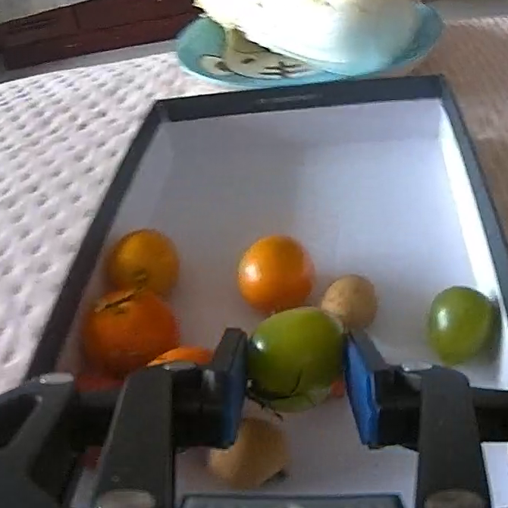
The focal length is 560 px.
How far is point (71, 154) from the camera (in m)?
0.38
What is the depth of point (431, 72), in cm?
40.3
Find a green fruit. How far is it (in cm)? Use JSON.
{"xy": [462, 321], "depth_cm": 19.8}
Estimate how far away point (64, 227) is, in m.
0.31
